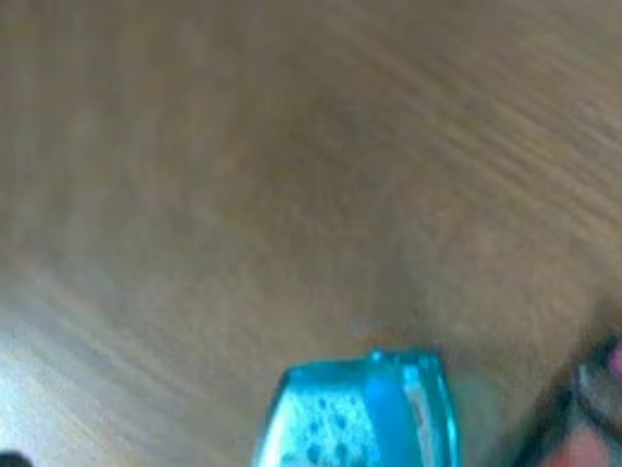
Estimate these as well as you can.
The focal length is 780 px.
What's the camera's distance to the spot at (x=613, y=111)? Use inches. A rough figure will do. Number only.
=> 12
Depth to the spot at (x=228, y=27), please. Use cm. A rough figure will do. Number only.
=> 35
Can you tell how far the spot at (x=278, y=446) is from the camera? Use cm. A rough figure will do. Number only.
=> 18
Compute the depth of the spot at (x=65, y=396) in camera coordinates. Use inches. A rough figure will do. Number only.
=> 14
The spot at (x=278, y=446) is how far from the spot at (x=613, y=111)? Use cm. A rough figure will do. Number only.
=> 20
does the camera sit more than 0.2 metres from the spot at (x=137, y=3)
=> yep
